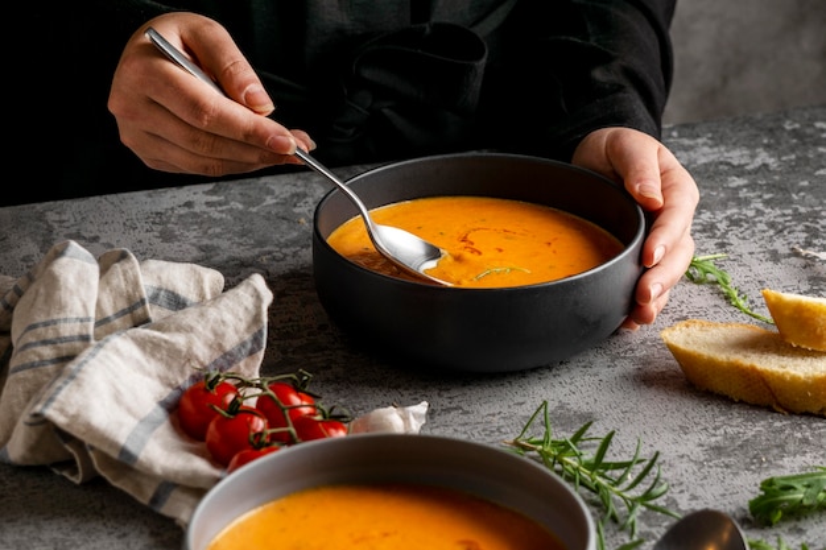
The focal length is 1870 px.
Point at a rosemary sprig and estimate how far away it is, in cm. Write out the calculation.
Pixel: (723, 281)
Edge pixels: (692, 259), (773, 323)
Apparent size = √((773 - 692)² + (323 - 259)²) = 103 px
Real size ≈ 5.5 cm
Distance from the camera = focal length · real size / apparent size = 1870 · 5.5 / 103 = 99.9 cm
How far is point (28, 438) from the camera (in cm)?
81.4
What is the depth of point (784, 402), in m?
0.867
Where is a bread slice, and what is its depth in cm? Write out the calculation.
Pixel: (750, 364)
Edge pixels: (660, 334), (825, 391)
Apparent size = √((825 - 660)² + (391 - 334)²) = 175 px
Real size ≈ 8.2 cm
Distance from the camera = focal length · real size / apparent size = 1870 · 8.2 / 175 = 87.6 cm
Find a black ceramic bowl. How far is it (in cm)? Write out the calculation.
Pixel: (482, 311)
Edge pixels: (316, 280), (640, 264)
Apparent size = √((640 - 316)² + (280 - 264)²) = 324 px
Real size ≈ 15.3 cm
Distance from the camera = focal length · real size / apparent size = 1870 · 15.3 / 324 = 88.3 cm
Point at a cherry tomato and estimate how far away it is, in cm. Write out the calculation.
Pixel: (203, 404)
Edge pixels: (184, 431), (223, 380)
Apparent size = √((223 - 184)² + (431 - 380)²) = 64 px
Real size ≈ 2.9 cm
Distance from the camera = focal length · real size / apparent size = 1870 · 2.9 / 64 = 84.7 cm
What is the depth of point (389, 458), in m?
0.749
